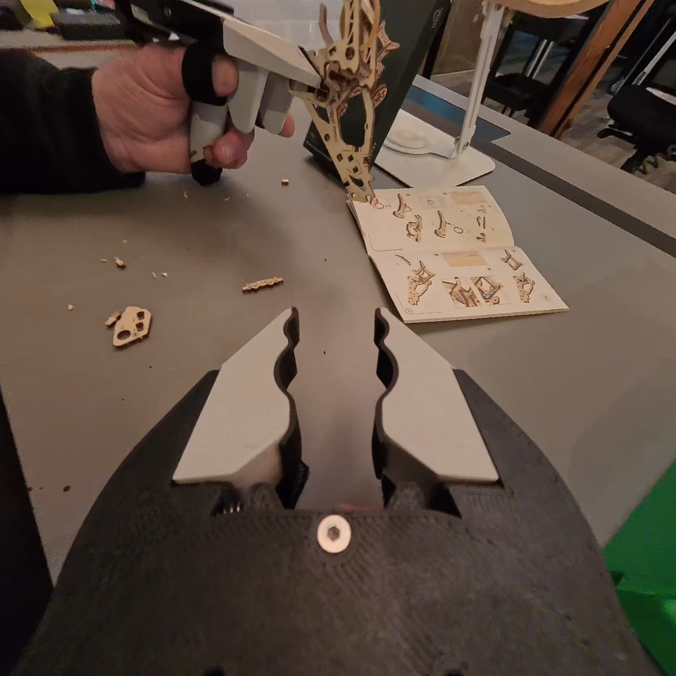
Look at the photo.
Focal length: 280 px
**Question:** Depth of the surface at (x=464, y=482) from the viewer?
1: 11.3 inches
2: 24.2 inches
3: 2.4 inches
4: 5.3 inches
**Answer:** 3

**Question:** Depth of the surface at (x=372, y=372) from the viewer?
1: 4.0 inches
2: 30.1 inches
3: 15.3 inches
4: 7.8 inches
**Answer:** 4

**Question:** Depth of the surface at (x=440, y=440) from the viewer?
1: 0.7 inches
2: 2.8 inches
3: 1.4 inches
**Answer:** 2

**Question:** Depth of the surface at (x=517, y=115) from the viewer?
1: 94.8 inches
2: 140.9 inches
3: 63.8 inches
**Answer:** 1

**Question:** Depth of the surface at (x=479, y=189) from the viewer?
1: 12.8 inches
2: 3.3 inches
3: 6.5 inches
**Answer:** 1

